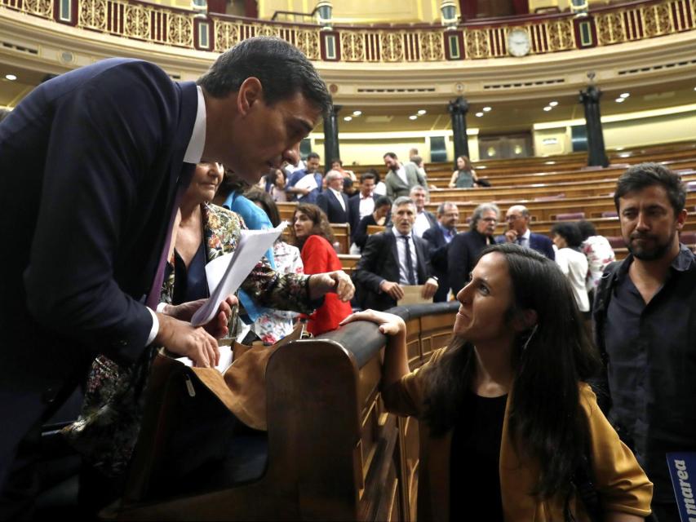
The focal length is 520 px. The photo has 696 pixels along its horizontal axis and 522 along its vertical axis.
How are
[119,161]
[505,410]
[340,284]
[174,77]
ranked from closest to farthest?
[119,161] < [505,410] < [340,284] < [174,77]

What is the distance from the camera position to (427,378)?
1232 mm

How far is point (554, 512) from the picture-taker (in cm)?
103

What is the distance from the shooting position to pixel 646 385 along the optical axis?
156 cm

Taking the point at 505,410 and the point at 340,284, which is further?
the point at 340,284

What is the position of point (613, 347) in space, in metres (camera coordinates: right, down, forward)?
(0.85, 0.28, 1.68)

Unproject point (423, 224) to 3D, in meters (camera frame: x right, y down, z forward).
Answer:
(0.66, -0.32, 4.62)

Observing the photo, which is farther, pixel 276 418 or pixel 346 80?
pixel 346 80

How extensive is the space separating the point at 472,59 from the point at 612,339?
1105cm

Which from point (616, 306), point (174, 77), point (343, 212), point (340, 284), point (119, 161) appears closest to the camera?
point (119, 161)

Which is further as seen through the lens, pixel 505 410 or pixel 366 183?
pixel 366 183

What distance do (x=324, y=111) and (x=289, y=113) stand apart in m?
0.10

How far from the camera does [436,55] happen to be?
1151cm

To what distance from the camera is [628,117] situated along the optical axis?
13955 millimetres

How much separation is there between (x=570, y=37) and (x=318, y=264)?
10979mm

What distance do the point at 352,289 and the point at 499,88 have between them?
1139 cm

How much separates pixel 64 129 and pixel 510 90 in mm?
12066

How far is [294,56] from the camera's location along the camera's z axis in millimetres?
977

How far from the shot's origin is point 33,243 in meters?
0.66

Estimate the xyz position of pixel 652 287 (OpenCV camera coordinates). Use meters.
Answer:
(0.95, 0.08, 1.64)

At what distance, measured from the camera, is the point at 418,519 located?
1.16 meters

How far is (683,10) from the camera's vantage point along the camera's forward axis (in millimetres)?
10331

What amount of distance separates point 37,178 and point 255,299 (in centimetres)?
77
